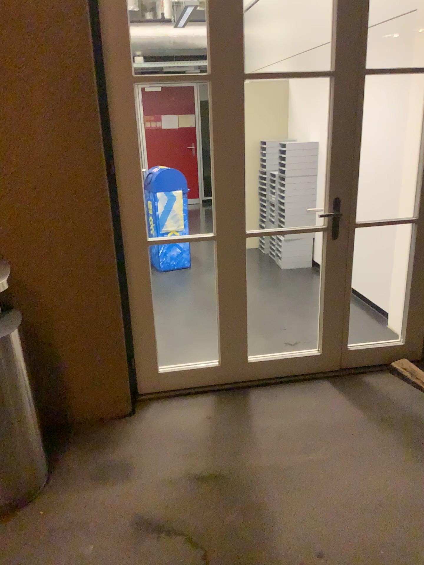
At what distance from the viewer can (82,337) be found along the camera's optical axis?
2.40 m

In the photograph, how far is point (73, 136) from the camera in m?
2.09

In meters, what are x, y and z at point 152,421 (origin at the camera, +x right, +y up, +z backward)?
(-0.31, -0.77, -2.51)

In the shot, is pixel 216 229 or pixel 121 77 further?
pixel 216 229

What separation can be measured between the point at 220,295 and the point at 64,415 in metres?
1.06

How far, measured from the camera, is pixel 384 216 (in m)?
3.51

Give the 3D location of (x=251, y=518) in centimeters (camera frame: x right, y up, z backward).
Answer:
(16, -96, -186)

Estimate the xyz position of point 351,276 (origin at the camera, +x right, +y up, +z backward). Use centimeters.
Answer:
(112, 0, -378)

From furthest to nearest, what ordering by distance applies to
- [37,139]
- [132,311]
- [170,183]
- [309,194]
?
[170,183] → [309,194] → [132,311] → [37,139]

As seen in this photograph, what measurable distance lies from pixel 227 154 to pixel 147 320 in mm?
1010

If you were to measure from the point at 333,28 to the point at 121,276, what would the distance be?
1631 millimetres

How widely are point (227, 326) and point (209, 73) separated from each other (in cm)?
134

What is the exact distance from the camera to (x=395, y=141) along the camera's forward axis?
3.29 meters

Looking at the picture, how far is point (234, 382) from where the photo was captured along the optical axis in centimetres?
278

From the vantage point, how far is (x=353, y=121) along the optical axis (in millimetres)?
2439

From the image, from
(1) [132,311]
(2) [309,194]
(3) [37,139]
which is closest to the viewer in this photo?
(3) [37,139]

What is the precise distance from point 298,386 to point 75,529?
1.44m

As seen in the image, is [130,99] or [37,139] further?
[130,99]

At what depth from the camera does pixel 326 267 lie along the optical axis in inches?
105

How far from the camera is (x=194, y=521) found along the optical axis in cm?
186

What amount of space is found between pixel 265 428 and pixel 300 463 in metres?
0.30

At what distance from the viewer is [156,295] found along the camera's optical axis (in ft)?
13.5

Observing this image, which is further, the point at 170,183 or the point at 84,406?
the point at 170,183
